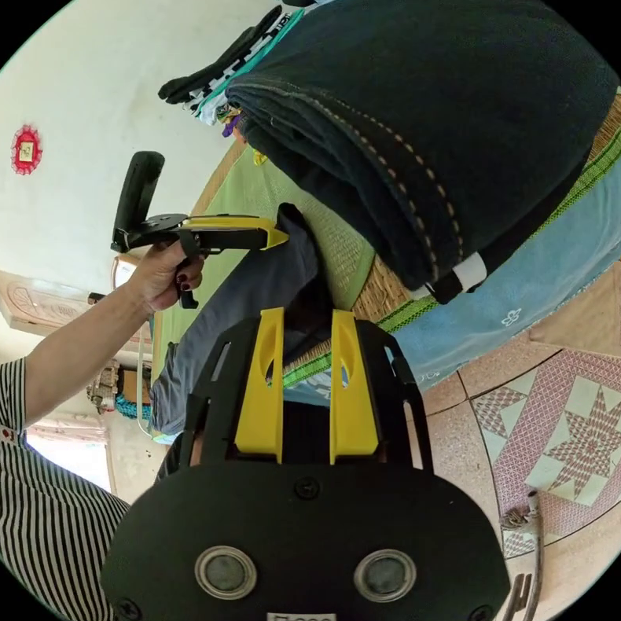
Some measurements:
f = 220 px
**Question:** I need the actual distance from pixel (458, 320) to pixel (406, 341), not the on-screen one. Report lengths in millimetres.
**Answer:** 56

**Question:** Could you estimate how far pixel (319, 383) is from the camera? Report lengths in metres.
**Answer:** 0.279

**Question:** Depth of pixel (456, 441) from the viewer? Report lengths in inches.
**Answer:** 23.3

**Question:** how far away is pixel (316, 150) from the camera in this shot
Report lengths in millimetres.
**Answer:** 106

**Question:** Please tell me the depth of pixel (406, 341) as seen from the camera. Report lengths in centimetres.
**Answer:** 20.8

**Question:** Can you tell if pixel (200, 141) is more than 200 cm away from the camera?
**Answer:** no

